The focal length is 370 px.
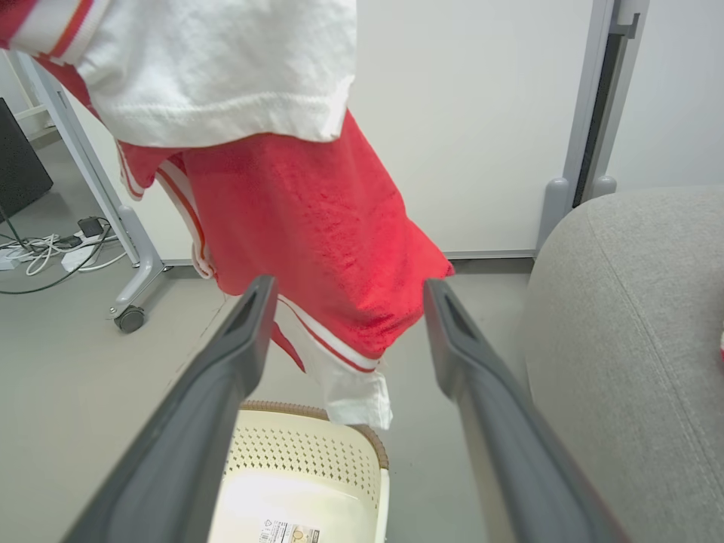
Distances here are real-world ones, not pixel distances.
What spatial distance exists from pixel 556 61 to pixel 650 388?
1.729 feet

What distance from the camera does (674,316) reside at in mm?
269

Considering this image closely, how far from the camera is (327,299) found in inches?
7.00

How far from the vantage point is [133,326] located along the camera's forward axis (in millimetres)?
848

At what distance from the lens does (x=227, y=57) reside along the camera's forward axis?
0.416 ft

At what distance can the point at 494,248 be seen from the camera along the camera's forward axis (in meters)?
0.793

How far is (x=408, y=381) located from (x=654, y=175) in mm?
576

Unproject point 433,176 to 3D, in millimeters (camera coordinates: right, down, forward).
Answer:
(136, -184, 710)

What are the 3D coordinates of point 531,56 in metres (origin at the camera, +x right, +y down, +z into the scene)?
(0.263, -0.336, 0.566)

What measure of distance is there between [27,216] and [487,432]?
2.137 meters

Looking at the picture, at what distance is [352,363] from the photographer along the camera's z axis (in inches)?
7.52

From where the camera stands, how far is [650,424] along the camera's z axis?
236mm

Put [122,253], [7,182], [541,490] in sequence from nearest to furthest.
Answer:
[541,490] < [122,253] < [7,182]

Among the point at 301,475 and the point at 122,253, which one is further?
the point at 122,253

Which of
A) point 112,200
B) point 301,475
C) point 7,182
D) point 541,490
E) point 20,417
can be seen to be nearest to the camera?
point 541,490

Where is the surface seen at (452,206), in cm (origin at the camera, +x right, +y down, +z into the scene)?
(18.1, -13.1, 74.4)

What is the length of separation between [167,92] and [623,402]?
0.332 meters

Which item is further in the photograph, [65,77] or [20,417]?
[20,417]

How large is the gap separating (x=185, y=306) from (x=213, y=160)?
84.6 centimetres

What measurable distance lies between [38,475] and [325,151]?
0.802 m

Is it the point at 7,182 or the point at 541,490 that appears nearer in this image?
the point at 541,490

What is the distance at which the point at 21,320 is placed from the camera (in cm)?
94.3

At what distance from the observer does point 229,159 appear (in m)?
0.156
